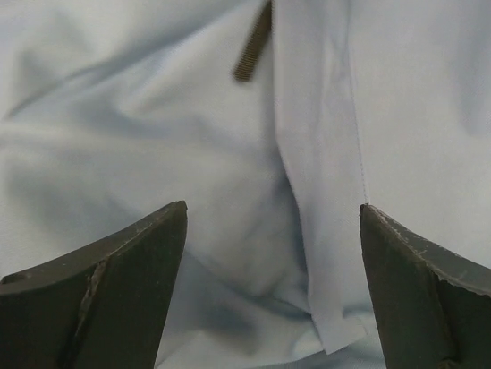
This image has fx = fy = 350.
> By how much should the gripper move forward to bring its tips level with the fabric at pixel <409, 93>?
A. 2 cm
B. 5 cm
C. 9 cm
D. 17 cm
C. 9 cm
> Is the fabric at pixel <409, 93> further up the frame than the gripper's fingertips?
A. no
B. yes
B. yes
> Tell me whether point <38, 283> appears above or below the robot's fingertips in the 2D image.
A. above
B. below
B. below
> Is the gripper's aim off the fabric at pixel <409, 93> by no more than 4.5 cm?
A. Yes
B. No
B. No
